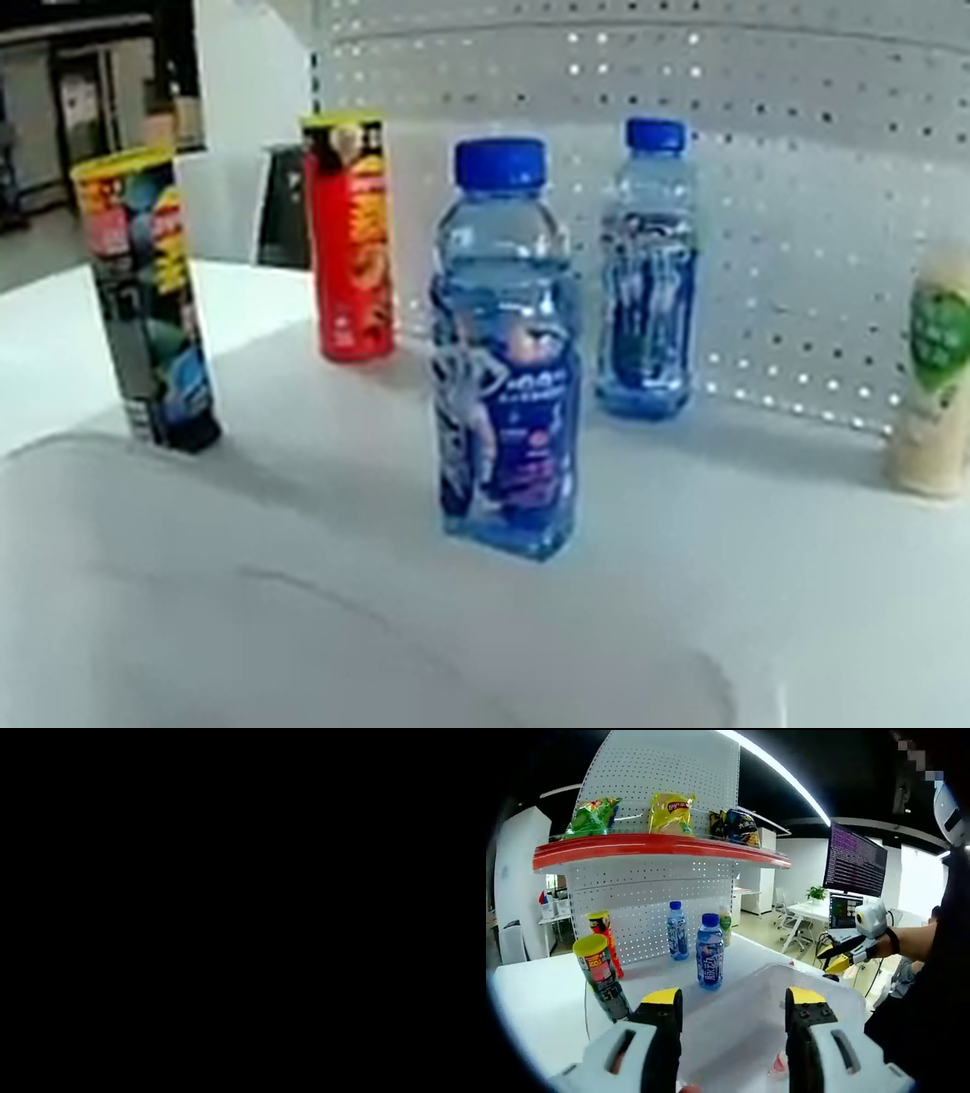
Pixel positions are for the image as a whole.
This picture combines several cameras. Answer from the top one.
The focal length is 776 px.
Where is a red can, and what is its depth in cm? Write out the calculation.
Pixel: (346, 236)
Edge pixels: (342, 113), (356, 360)
Size in pixels = √((356 - 342)² + (360 - 113)²) = 247 px
Physical size ≈ 20.6 cm
Distance from the camera = focal length · physical size / size in pixels = 776 · 20.6 / 247 = 64.7 cm
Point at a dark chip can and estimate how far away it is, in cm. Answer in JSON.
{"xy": [145, 299], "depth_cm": 46.0}
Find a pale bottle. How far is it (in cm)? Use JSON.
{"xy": [942, 376], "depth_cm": 39.1}
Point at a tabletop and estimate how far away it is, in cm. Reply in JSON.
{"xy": [924, 626], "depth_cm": 32.4}
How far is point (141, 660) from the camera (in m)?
0.432
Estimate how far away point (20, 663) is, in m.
0.404
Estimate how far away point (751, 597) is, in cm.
36.0
